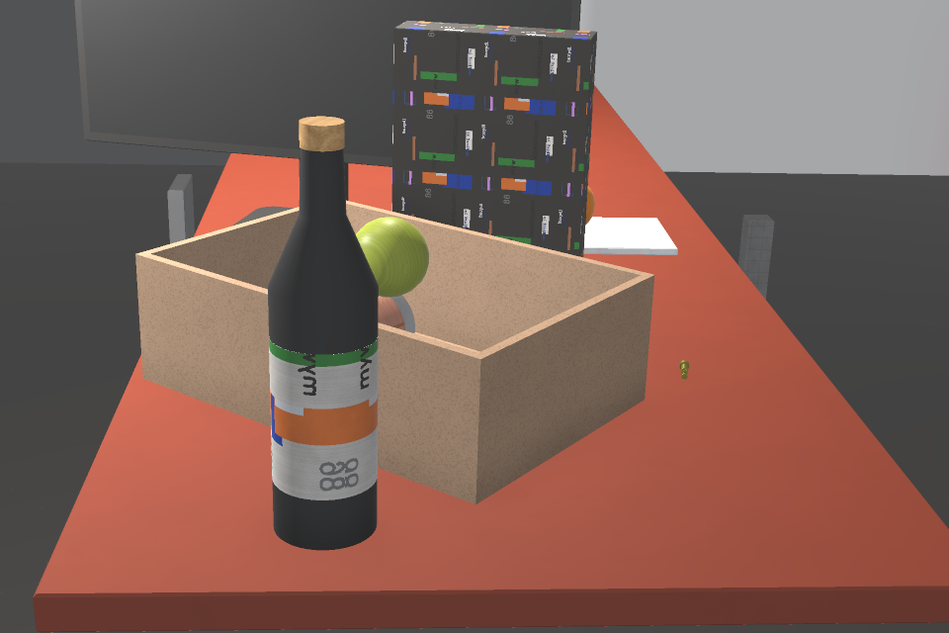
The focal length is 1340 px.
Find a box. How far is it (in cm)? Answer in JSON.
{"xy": [494, 130], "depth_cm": 130.8}
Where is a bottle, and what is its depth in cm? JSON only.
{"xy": [323, 361], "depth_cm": 90.7}
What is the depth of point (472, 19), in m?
1.53
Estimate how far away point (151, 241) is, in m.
4.77
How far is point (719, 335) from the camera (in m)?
1.39
